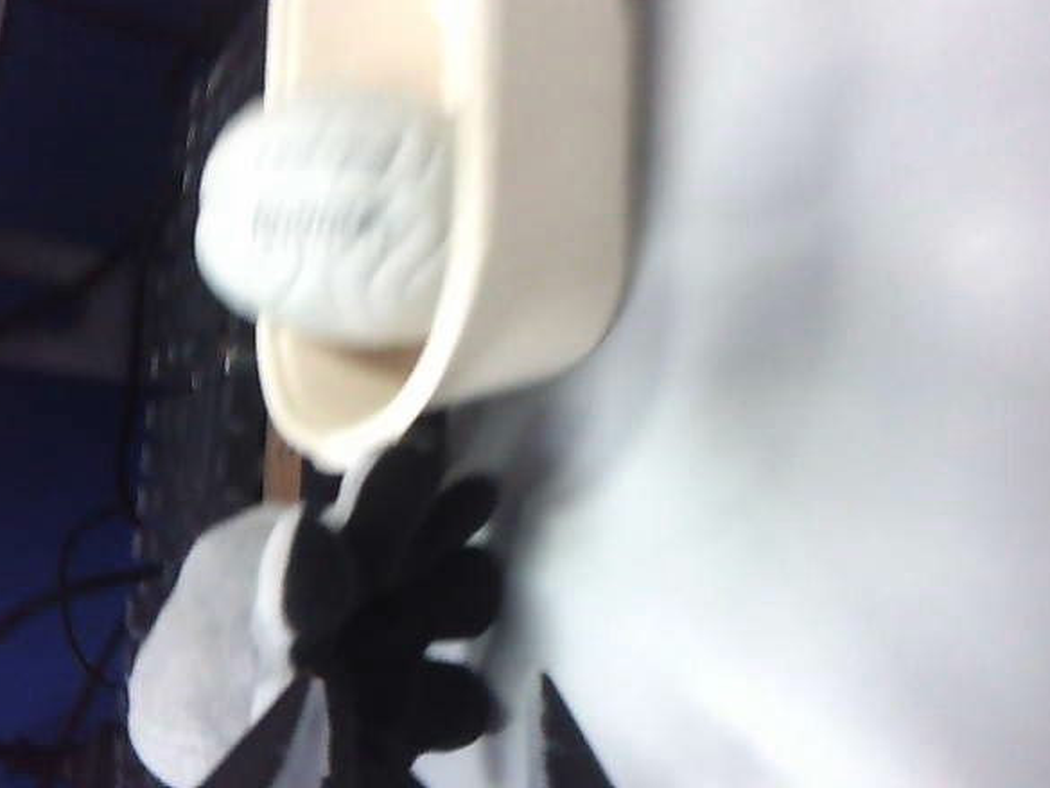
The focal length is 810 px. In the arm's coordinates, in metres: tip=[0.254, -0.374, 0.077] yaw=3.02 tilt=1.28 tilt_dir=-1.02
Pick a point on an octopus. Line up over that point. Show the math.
Octopus: pixel (338, 618)
Where the gripper would land: (790, 687)
Error right in the image ≈ -0.052 m
Error up in the image ≈ 0.009 m
Image right, in the arm's axes = (cos(yaw), sin(yaw)) = (cos(3.02), sin(3.02)) = (-0.993, 0.121)
Image up, in the arm's axes = (-sin(yaw), cos(yaw)) = (-0.121, -0.993)
Move = error right · image right + error up · image up = -0.052 · (-0.993, 0.121) + 0.009 · (-0.121, -0.993) = (0.051, -0.015) m
Target = tip + move = (0.254, -0.374) + (0.051, -0.015) = (0.305, -0.389) m
Distance to move = √(0.051² + (-0.015)²) = 0.053 m
Lined up already (within 0.02 m)? 0.053 ≥ 0.02, so no
